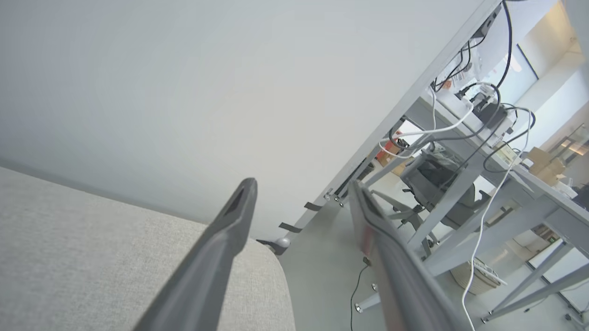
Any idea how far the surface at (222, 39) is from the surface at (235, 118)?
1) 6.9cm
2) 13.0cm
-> 2
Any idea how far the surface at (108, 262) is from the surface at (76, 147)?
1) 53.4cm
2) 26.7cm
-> 2
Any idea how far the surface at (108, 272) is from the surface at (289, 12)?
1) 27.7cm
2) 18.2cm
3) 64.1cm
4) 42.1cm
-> 4
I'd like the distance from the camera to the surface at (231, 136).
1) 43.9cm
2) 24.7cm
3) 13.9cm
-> 1
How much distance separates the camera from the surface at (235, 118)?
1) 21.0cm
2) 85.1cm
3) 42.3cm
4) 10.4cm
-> 3
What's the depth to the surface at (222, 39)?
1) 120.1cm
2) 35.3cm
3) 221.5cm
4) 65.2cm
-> 2
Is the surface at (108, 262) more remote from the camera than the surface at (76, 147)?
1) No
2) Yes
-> 1
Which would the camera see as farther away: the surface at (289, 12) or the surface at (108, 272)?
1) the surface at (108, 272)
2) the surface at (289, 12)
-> 2
